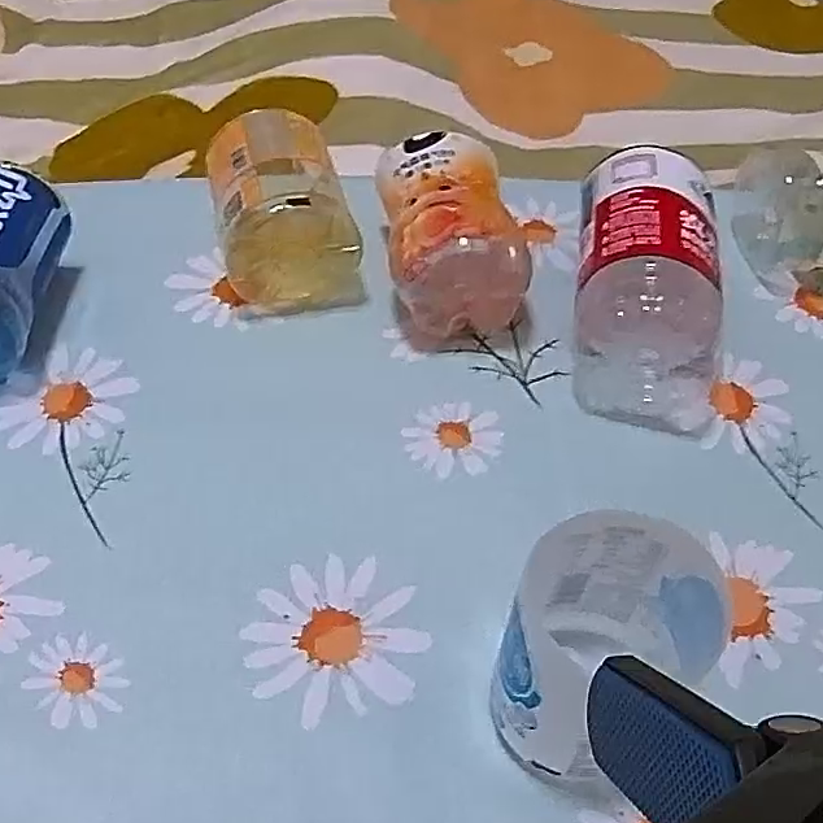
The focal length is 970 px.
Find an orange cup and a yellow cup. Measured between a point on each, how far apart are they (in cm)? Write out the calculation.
Orange cup: pixel (451, 239), depth ≈ 38.1 cm
Yellow cup: pixel (282, 213), depth ≈ 39.4 cm
Offset across the image ≈ 6.9 cm
Depth offset = 39.4 - 38.1 = 1.3 cm
Straight-line distance = √(offset across the image² + depth offset²) = √(6.9² + 1.3²) = 7.0 cm
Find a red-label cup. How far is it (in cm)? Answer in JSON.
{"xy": [645, 291], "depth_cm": 36.4}
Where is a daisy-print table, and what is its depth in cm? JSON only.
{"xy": [256, 486], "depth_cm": 37.5}
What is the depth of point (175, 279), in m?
0.451
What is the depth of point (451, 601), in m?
0.341
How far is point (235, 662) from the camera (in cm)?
32.9
